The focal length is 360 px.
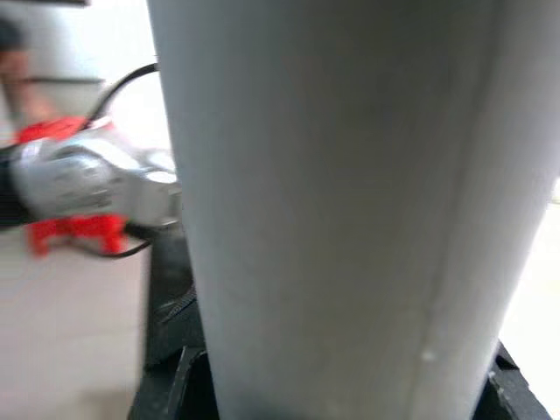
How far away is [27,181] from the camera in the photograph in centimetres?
23.3

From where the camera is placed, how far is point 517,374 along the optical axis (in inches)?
2.60

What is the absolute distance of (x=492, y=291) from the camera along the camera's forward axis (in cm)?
5.2

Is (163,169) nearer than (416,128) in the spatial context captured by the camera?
No

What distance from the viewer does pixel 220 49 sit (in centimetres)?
4.2

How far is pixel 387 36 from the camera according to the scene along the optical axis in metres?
0.037

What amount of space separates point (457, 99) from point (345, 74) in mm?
13

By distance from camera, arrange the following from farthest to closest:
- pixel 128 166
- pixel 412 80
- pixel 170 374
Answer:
pixel 128 166
pixel 170 374
pixel 412 80

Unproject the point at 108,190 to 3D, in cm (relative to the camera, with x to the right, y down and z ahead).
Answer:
(-11.1, -1.2, 23.1)

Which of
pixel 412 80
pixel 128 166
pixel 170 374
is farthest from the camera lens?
pixel 128 166

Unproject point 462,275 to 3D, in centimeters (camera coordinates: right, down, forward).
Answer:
(2.5, 0.9, 4.8)

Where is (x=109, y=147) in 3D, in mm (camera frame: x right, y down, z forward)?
(-109, -39, 229)

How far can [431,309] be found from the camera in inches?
1.97

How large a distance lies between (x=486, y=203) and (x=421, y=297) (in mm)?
15

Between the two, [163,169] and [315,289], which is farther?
[163,169]

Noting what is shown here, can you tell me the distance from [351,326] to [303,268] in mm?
12

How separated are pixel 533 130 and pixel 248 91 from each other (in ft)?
0.113

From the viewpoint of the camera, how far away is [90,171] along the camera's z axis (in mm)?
225

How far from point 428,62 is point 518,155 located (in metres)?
0.017

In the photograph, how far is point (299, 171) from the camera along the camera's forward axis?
44 mm

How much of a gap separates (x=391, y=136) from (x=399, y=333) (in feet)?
0.096

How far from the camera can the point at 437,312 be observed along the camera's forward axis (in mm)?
50

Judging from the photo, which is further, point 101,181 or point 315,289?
point 101,181
